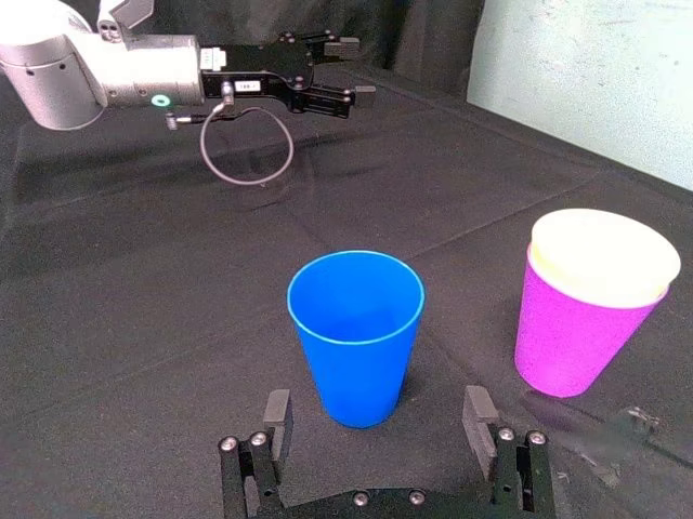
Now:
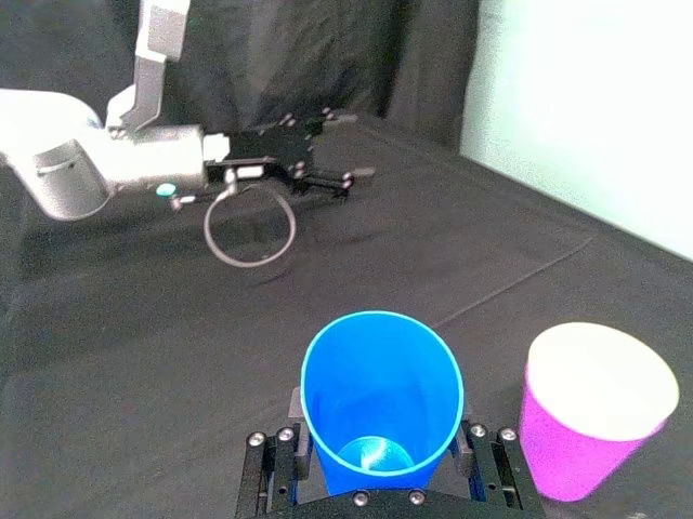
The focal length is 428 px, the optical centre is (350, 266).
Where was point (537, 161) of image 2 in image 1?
[544, 118]
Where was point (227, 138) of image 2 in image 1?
[224, 52]
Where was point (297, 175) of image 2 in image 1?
[296, 87]
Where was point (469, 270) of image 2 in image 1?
[471, 199]
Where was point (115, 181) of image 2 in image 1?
[108, 86]
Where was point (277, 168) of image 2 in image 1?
[276, 82]
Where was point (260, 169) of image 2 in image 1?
[258, 83]
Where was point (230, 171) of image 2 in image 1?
[227, 83]
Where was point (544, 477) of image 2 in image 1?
[542, 369]
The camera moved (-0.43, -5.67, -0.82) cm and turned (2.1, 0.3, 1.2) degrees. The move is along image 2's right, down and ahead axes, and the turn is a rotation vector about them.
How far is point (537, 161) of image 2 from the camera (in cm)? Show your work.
Match in image 1: (544, 118)
Lens distortion: small
With the camera's turn undone = (544, 118) rotated by (-2.1, -0.3, -1.2) degrees = (536, 132)
Shift in y = 132 - 161 = -29 px
Pixels from centre = 132 - 266 = -134 px
Depth = (focal length × move down - pixels from centre × move ahead) / shift = (428 × (-5.67) - (-134) × (-0.82)) / (-29) = (-2426.76 - 109.88) / (-29) = -2536.64 / (-29) = 87.5 cm
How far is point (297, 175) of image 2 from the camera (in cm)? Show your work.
Match in image 1: (296, 87)
Lens distortion: small
With the camera's turn undone = (296, 87) rotated by (-2.1, -0.3, -1.2) degrees = (291, 106)
Shift in y = 106 - 175 = -69 px
Pixels from centre = 106 - 266 = -160 px
Depth = (focal length × move down - pixels from centre × move ahead) / shift = (428 × (-5.67) - (-160) × (-0.82)) / (-69) = (-2426.76 - 131.2) / (-69) = -2557.96 / (-69) = 37.1 cm
